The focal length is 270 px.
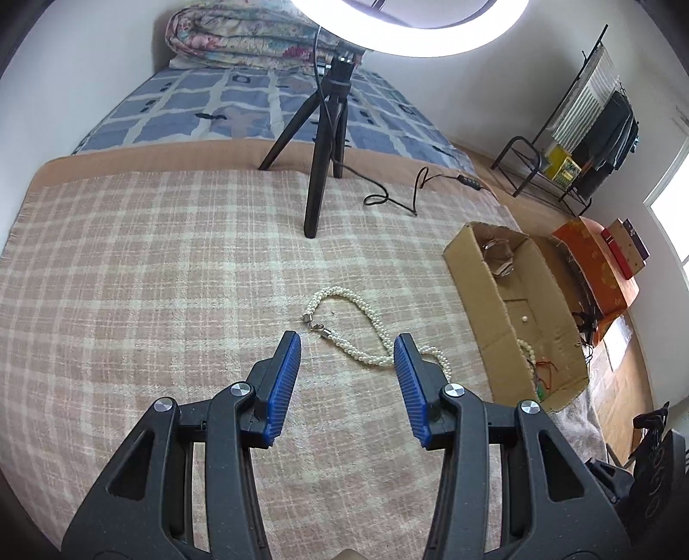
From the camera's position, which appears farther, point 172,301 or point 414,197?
point 414,197

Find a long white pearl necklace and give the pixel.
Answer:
[366, 327]

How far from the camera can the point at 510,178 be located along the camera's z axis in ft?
5.632

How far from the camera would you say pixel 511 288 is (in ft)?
1.176

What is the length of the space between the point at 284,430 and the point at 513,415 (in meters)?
0.172

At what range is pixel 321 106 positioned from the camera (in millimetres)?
239

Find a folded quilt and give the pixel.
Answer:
(249, 38)

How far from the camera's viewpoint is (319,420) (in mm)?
190

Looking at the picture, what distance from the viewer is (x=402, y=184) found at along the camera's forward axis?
432 millimetres

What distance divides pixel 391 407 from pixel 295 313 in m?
0.124

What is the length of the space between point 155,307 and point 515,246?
1.641 feet

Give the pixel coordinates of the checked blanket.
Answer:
[150, 280]

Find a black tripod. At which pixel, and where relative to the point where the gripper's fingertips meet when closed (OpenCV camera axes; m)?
(323, 142), offset (-0.023, -0.171, 0.127)

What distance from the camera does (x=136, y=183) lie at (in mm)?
256

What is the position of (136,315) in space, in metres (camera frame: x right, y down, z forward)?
(-0.187, 0.040, 0.182)

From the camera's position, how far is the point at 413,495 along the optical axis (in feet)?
0.547

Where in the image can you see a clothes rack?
(577,129)

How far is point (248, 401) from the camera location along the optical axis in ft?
0.236

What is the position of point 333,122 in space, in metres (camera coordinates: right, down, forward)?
(-0.012, -0.157, 0.249)

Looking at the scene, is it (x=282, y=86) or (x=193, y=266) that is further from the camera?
(x=282, y=86)

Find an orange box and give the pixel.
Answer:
(598, 267)

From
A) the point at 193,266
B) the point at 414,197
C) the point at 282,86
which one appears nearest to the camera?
the point at 193,266

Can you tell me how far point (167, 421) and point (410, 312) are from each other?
25.6 centimetres
